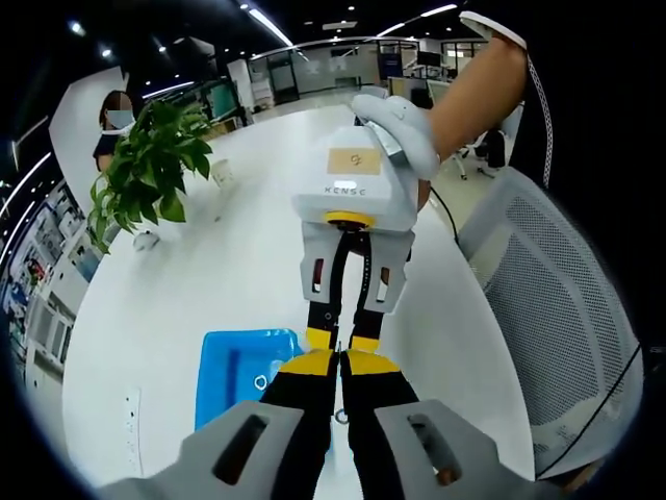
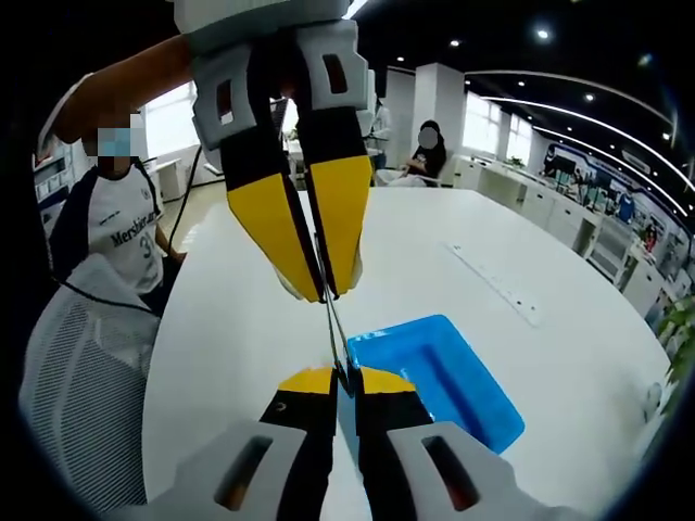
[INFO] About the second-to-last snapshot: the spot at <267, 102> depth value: 474 cm
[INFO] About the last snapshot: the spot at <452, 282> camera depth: 38 cm
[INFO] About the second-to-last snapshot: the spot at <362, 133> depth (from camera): 10 cm
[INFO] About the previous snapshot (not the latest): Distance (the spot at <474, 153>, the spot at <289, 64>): 504 cm
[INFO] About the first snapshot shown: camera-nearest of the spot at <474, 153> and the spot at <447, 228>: the spot at <447, 228>
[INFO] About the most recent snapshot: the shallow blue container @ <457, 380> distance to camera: 21 cm
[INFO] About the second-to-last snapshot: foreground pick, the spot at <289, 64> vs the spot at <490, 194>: the spot at <490, 194>
